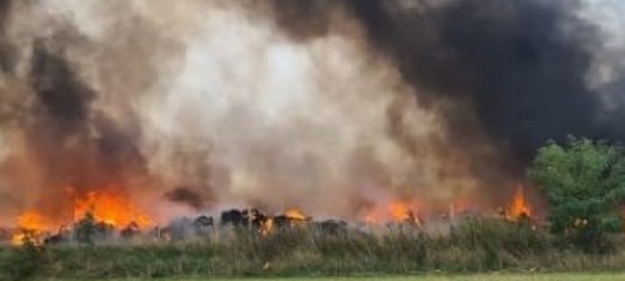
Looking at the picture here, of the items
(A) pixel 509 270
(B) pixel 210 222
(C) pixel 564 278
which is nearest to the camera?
(C) pixel 564 278

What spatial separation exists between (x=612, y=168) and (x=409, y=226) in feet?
35.7

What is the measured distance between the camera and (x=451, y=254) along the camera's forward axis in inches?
1879

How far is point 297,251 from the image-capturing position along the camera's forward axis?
1921 inches

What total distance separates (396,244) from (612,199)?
11061mm

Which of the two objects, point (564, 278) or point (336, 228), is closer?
point (564, 278)

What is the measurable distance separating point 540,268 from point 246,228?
1534cm

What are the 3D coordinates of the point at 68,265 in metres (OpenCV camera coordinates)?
(-11.80, 6.04, 49.18)

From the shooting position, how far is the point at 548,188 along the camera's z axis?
5110cm

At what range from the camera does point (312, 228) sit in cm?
5158

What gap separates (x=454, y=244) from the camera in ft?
162

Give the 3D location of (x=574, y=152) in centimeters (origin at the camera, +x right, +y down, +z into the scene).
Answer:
(1327, 60, 5172)

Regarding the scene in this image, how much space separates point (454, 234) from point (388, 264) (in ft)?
14.7

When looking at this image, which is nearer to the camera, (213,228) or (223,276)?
(223,276)

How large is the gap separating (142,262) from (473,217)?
55.0 feet

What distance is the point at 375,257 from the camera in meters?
47.7

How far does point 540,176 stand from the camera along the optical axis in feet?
170

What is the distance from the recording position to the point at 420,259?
47.8 m

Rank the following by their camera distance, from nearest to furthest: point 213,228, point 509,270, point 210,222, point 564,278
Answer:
1. point 564,278
2. point 509,270
3. point 213,228
4. point 210,222

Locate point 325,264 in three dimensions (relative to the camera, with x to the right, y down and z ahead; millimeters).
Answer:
(592, 5730, 47498)

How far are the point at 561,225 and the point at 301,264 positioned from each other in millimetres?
13080

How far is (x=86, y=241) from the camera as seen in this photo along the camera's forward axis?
53.9m
